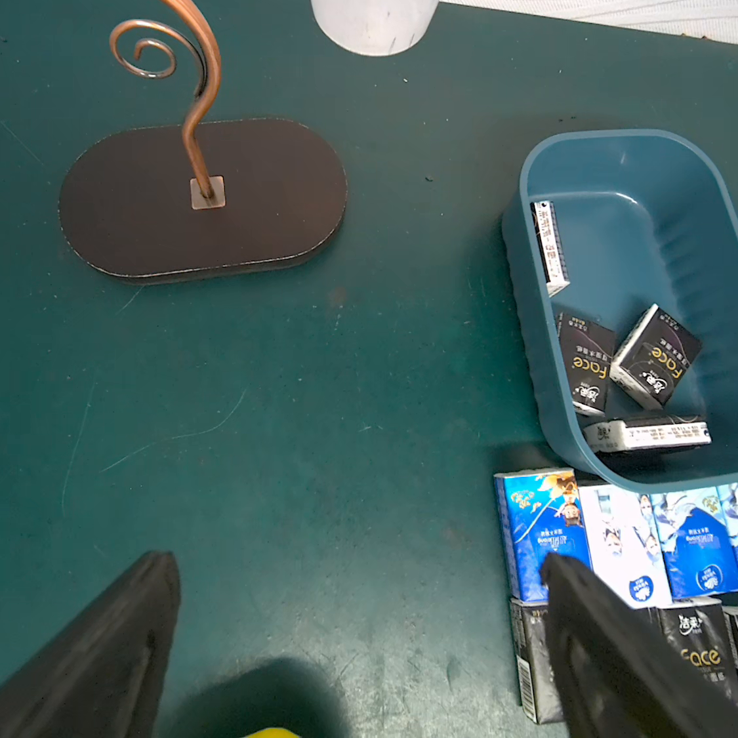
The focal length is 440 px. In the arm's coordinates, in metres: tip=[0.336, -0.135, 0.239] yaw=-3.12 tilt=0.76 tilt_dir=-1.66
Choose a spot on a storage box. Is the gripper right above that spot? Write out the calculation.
Storage box: pixel (691, 258)
Going straight down, the gripper lands at: (329, 506)
Gap right in the image ≈ 0.278 m
Gap up in the image ≈ 0.169 m
Image right, in the arm's axes = (cos(yaw), sin(yaw)) = (cos(-3.12), sin(-3.12)) = (-1.000, -0.022)
Image up, in the arm's axes = (-sin(yaw), cos(yaw)) = (0.022, -1.000)
Move = gap right × image right + gap up × image up = 0.278 × (-1.000, -0.022) + 0.169 × (0.022, -1.000) = (-0.274, -0.175) m
Goal = tip + move = (0.336, -0.135) + (-0.274, -0.175) = (0.062, -0.310) m
Length of the move = √((-0.274)² + (-0.175)²) = 0.325 m
Lined up (within 0.02 m)? 0.325 ≥ 0.02, so no
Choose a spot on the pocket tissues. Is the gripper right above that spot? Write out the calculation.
Pocket tissues: pixel (691, 544)
Going straight down, the gripper lands at: (329, 506)
Gap right in the image ≈ 0.245 m
Gap up in the image ≈ -0.024 m
Image right, in the arm's axes = (cos(yaw), sin(yaw)) = (cos(-3.12), sin(-3.12)) = (-1.000, -0.022)
Image up, in the arm's axes = (-sin(yaw), cos(yaw)) = (0.022, -1.000)
Move = gap right × image right + gap up × image up = 0.245 × (-1.000, -0.022) + (-0.024) × (0.022, -1.000) = (-0.246, 0.019) m
Goal = tip + move = (0.336, -0.135) + (-0.246, 0.019) = (0.090, -0.116) m
Length of the move = √((-0.246)² + 0.019²) = 0.247 m
Lined up (within 0.02 m)? 0.247 ≥ 0.02, so no
